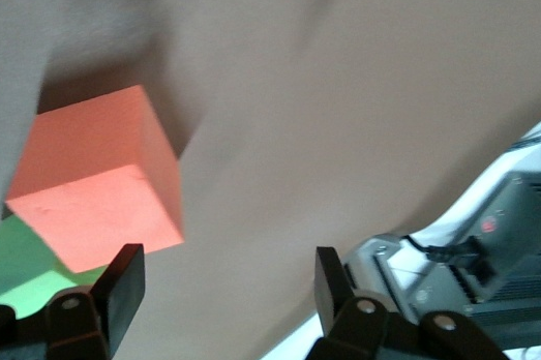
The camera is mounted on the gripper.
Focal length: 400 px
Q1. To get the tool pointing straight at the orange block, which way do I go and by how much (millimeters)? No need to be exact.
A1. 55 mm left / 36 mm up.

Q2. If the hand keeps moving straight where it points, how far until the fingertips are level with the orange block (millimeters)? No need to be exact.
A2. 5 mm.

